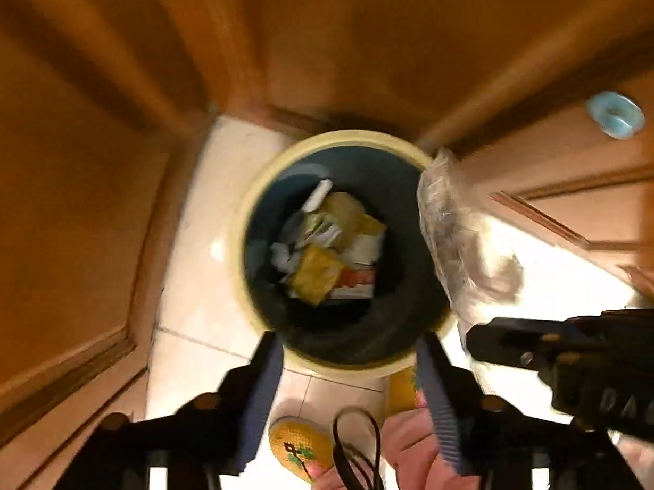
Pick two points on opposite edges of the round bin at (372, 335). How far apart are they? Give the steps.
Physical span: about 23.2 cm
Edges: (321, 135), (352, 374)
Apparent span = sqrt((352 - 321)^2 + (374 - 135)^2) = 241 px
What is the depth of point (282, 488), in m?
0.537
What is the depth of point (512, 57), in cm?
15.6
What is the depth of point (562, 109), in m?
0.167
